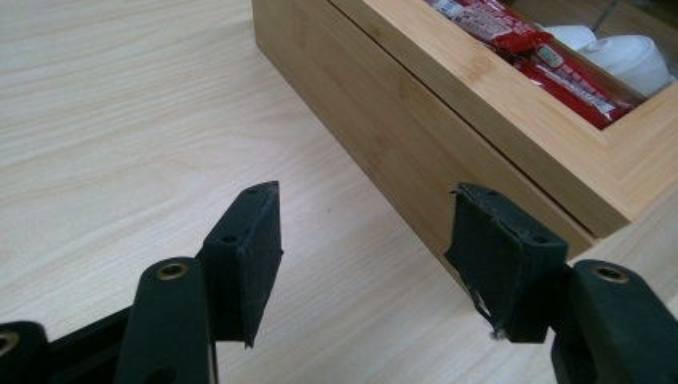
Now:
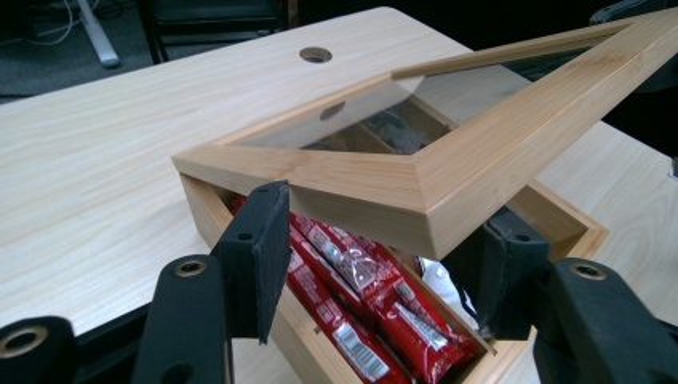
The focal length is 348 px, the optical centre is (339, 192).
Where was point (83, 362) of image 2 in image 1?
on the gripper
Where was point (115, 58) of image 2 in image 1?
out of view
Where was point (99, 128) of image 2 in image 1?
out of view
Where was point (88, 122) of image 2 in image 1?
out of view
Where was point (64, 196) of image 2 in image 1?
[105, 0]
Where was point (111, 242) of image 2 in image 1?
[157, 45]
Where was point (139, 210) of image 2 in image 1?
[189, 21]
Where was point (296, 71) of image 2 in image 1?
out of view
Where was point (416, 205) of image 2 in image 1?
moved
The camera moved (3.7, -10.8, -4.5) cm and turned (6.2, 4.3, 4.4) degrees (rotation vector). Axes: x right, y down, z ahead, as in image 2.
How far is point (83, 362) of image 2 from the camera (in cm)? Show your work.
Same point in image 1: it moves with the camera, so can't triangulate
Depth ~ 5.8 cm
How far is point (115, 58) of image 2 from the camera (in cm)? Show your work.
Same point in image 1: out of view, so can't triangulate
Depth ~ 148.6 cm
